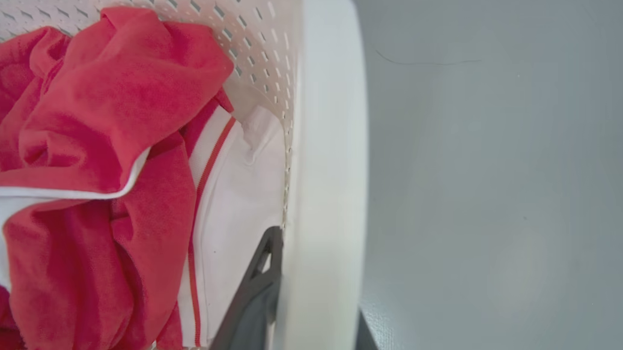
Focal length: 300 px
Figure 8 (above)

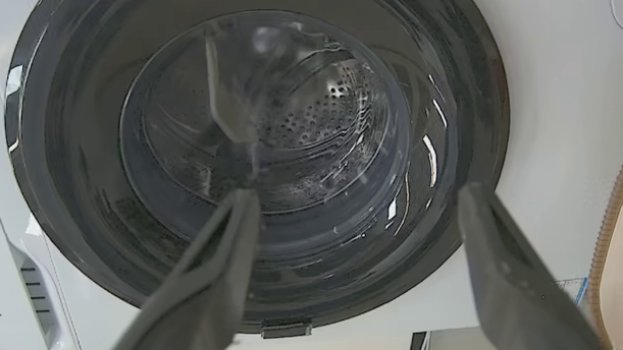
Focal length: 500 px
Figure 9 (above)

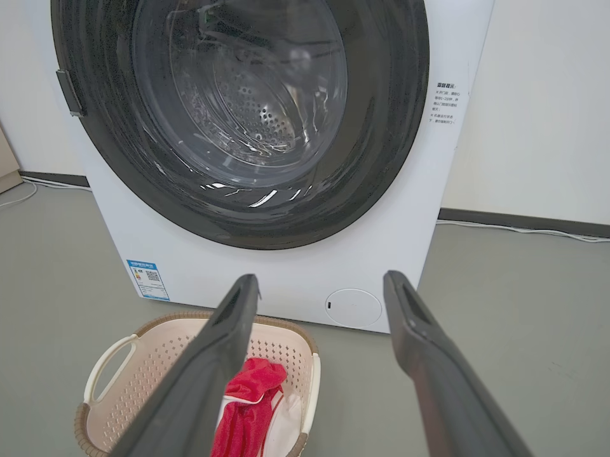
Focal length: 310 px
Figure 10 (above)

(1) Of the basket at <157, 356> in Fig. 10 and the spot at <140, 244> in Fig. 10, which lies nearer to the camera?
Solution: the basket at <157, 356> in Fig. 10
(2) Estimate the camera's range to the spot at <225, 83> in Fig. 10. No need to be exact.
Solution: 0.46 m
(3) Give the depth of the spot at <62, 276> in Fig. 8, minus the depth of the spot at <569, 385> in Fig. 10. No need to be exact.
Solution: -0.44 m
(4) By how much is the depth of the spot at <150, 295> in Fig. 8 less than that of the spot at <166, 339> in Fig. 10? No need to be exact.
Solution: 0.40 m
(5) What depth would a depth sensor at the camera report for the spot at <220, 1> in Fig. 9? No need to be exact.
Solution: 0.43 m
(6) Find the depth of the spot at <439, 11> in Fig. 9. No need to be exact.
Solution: 0.43 m
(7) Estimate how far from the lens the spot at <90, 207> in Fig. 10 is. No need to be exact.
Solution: 1.18 m
